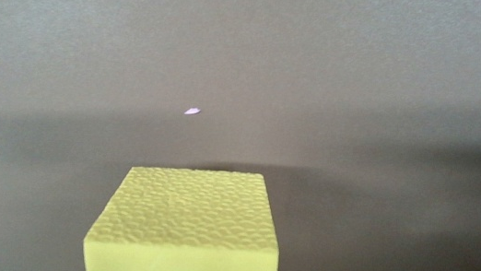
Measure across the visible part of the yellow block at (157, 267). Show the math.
True size ~ 5.8 cm
Endpoints: (86, 267), (276, 267)
Apparent size = 276 - 86 = 190 px
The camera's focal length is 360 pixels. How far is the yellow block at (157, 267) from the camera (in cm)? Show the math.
Distance = focal length * true size / apparent size = 360 * 5.8 / 190 = 11.0 cm
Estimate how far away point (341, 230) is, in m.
0.203
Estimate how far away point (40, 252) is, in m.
0.237
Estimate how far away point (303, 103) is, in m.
0.190
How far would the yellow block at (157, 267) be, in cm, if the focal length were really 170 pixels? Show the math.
Distance = focal length * true size / apparent size = 170 * 5.8 / 190 = 5.2 cm
